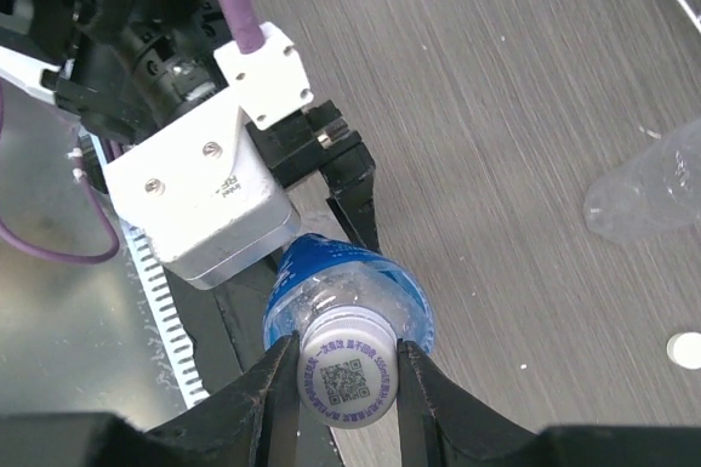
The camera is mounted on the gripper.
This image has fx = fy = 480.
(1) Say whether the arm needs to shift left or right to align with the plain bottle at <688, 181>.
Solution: right
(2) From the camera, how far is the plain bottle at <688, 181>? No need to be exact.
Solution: roughly 0.27 m
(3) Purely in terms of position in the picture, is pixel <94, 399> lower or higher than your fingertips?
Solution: lower
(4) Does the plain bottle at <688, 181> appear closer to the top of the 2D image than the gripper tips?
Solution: yes
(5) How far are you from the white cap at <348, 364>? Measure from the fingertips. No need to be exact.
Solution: roughly 0.02 m
